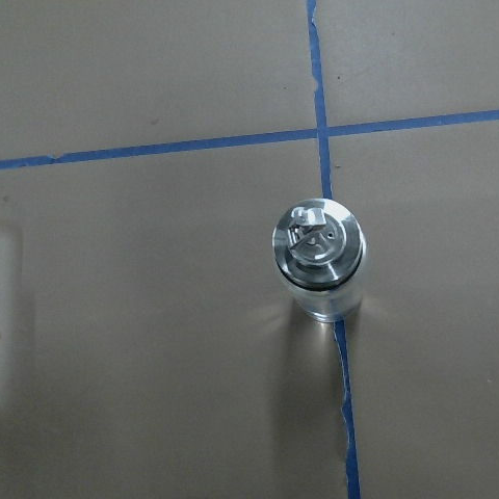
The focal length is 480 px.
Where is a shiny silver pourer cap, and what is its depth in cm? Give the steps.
Position in the image: (318, 238)
Opposite edges: (285, 276), (349, 212)
Size in the image = √((349 - 285)² + (276 - 212)²) = 91 px
Physical size ≈ 5.2 cm
Depth = focal length × physical size / size in the image = 480 × 5.2 / 91 = 27.4 cm
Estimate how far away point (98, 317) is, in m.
0.436
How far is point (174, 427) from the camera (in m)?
0.412
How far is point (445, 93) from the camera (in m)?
0.473
